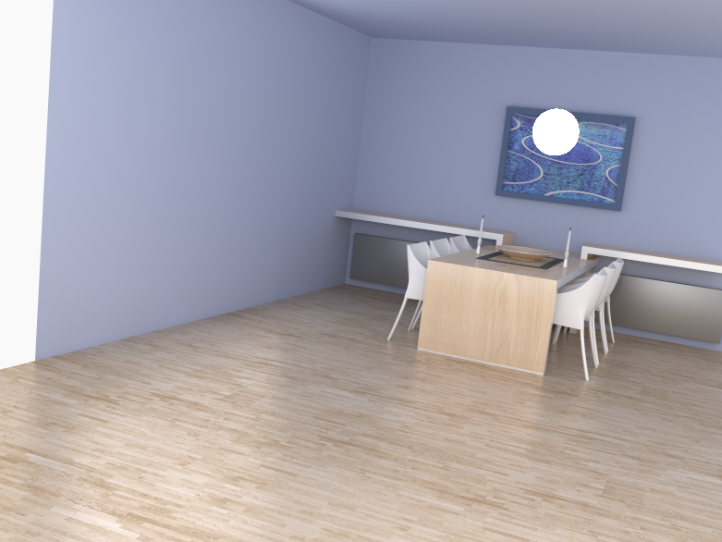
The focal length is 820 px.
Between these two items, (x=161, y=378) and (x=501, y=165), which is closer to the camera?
(x=161, y=378)

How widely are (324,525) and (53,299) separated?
2.69m

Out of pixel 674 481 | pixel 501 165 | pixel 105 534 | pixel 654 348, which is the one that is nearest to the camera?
pixel 105 534

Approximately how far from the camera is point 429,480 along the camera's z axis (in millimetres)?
3852

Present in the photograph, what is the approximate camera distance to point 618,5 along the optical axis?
5.74 m

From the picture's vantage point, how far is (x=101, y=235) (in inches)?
214

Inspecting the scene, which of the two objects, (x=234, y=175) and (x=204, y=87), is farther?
(x=234, y=175)

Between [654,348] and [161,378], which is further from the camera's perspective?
[654,348]

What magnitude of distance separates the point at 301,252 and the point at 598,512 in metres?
4.91

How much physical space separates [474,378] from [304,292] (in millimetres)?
2958

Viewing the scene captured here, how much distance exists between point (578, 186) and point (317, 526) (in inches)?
221

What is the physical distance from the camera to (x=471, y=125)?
849 centimetres

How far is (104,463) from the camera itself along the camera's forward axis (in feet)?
12.0

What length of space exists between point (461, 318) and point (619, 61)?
333cm

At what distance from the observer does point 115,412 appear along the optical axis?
4.32 metres

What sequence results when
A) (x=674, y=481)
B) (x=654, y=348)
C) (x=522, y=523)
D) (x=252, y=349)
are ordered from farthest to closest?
(x=654, y=348), (x=252, y=349), (x=674, y=481), (x=522, y=523)

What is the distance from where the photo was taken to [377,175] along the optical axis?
8960mm

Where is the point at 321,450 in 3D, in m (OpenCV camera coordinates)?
(-0.20, 0.90, 4.08)

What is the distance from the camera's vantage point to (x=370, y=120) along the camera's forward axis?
894cm

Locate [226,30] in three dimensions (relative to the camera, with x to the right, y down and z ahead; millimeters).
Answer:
(-1041, -1858, 6360)

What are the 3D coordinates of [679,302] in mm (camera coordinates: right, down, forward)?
(3031, 304, 7759)

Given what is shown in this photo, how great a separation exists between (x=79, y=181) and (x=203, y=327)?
1.67m

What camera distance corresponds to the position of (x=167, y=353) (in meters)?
5.55
